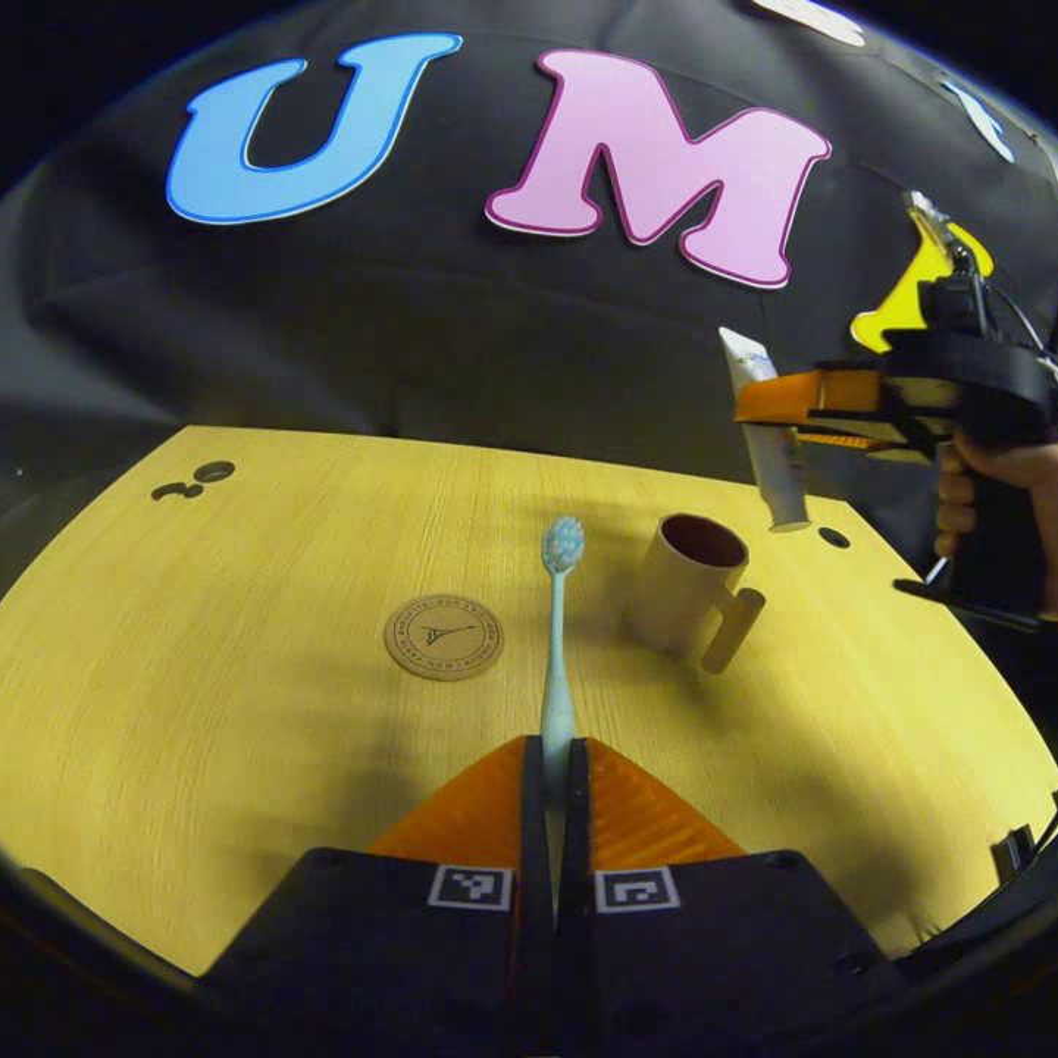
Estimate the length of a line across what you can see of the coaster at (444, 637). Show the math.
Actual size ≈ 8.9 cm
Edge pixels: (382, 637), (503, 637)
Apparent size = 503 - 382 = 121 px
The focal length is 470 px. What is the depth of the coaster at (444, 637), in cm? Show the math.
Depth = focal length × actual size / apparent size = 470 × 8.9 / 121 = 34.6 cm
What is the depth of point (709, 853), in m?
0.074
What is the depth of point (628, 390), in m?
0.556
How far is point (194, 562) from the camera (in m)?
0.324
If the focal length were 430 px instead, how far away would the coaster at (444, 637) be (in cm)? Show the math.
Depth = focal length × actual size / apparent size = 430 × 8.9 / 121 = 31.6 cm
